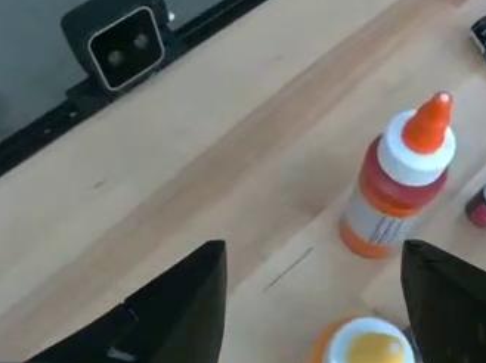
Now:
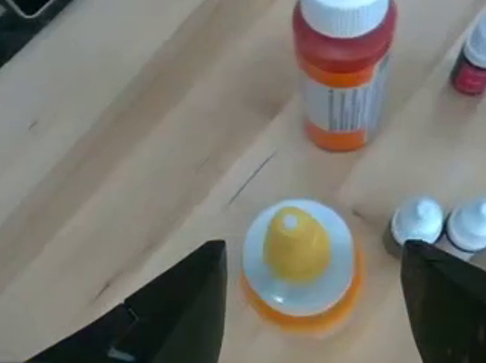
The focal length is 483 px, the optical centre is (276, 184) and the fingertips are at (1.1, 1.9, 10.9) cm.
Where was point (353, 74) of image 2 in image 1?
[405, 210]
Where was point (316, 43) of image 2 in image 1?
[382, 180]
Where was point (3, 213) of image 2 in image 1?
[59, 263]
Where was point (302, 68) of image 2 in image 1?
[361, 192]
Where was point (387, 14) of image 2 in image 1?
[442, 175]
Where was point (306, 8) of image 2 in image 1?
[382, 154]
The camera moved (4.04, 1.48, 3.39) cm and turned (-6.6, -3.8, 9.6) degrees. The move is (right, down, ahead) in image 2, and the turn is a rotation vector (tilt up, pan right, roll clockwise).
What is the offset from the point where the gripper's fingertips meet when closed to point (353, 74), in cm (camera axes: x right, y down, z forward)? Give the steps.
Same point in image 1: (405, 210)
Lens distortion: small
Without the rotation = (405, 210) rotated by (6.6, 3.8, -9.6) degrees = (438, 129)
Parallax in x = 438 - 353 = 85 px
Pixels from centre = 438 - 276 = 162 px
Depth = (focal length * move right - pixels from centre * move ahead) / parallax = (483 * 4.04 - 162 * 3.39) / 85 = (1951.32 - 549.18) / 85 = 1402.14 / 85 = 16.5 cm
Right of the camera = (x - centre x) * depth / focal length = (353 - 276) * 16.5 / 483 = 2.6 cm
Down from the camera = (y - centre y) * depth / focal length = (74 - 184) * 16.5 / 483 = -3.8 cm
Offset = (right, down, depth) - fingertips = (2.6, -3.8, 16.5) - (1.1, 1.9, 10.9) = (1.5, -5.7, 5.6) cm
Between the fingers? no
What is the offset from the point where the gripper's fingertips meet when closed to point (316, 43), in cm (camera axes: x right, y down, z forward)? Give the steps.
Same point in image 1: (382, 180)
Lens distortion: small
Without the rotation = (382, 180) rotated by (6.6, 3.8, -9.6) degrees = (410, 103)
Parallax in x = 410 - 316 = 94 px
Pixels from centre = 410 - 276 = 134 px
Depth = (focal length * move right - pixels from centre * move ahead) / parallax = (483 * 4.04 - 134 * 3.39) / 94 = (1951.32 - 454.26) / 94 = 1497.06 / 94 = 15.9 cm
Right of the camera = (x - centre x) * depth / focal length = (316 - 276) * 15.9 / 483 = 1.3 cm
Down from the camera = (y - centre y) * depth / focal length = (43 - 184) * 15.9 / 483 = -4.6 cm
Offset = (right, down, depth) - fingertips = (1.3, -4.6, 15.9) - (1.1, 1.9, 10.9) = (0.2, -6.5, 5.0) cm
Between the fingers? no
